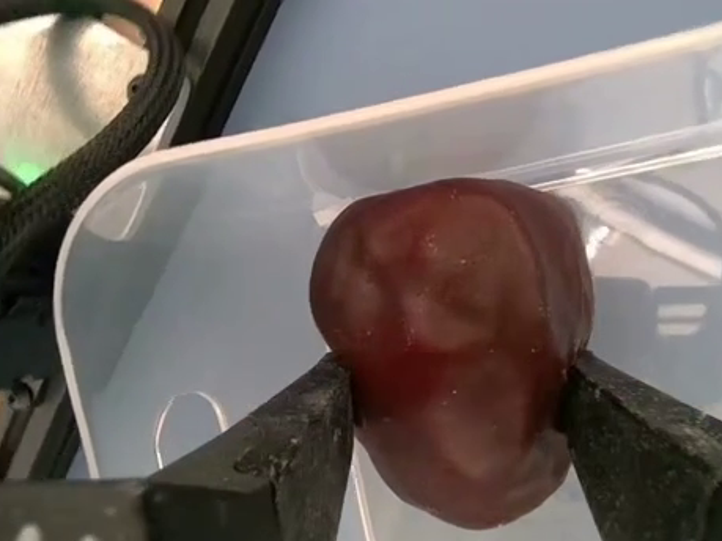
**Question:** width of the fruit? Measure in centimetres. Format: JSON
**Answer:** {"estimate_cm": 4.9}

